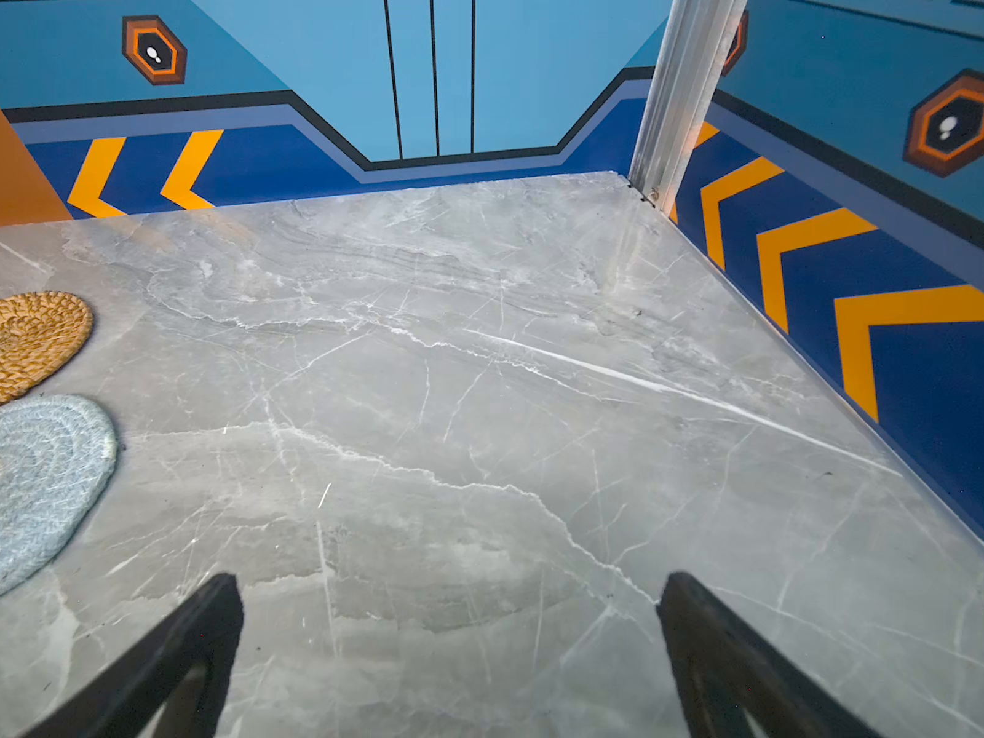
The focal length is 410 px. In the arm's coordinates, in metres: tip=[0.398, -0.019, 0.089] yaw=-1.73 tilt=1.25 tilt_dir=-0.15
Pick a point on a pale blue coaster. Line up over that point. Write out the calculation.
Pale blue coaster: pixel (25, 462)
Spot straight below the gripper: (456, 670)
Offset right in the image: about -0.216 m
Offset up in the image: about 0.081 m
Image right, in the arm's axes = (cos(yaw), sin(yaw)) = (cos(-1.73), sin(-1.73)) = (-0.159, -0.987)
Image up, in the arm's axes = (-sin(yaw), cos(yaw)) = (0.987, -0.159)
Move = offset right * image right + offset up * image up = -0.216 * (-0.159, -0.987) + 0.081 * (0.987, -0.159) = (0.114, 0.200) m
Goal = tip + move = (0.398, -0.019) + (0.114, 0.200) = (0.512, 0.181) m
Distance to move = sqrt(0.114^2 + 0.200^2) = 0.230 m
Lined up before the move (within 0.02 m)? 0.230 >= 0.02, so no
